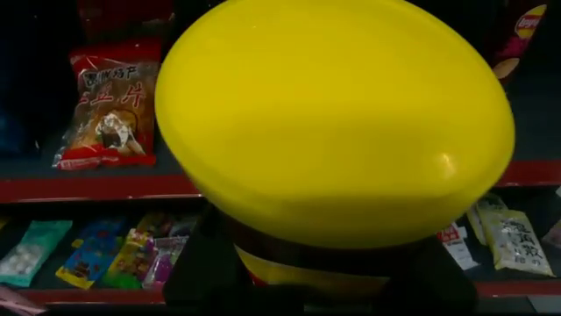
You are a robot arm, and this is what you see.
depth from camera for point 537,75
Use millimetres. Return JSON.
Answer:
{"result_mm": 611}
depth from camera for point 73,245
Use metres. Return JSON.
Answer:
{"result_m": 0.832}
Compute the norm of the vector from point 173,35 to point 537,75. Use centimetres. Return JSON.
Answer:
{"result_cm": 78.7}
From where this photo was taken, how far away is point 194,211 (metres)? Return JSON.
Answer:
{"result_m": 0.906}
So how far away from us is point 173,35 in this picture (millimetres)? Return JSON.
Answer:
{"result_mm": 605}
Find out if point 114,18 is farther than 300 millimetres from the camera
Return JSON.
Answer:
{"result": true}
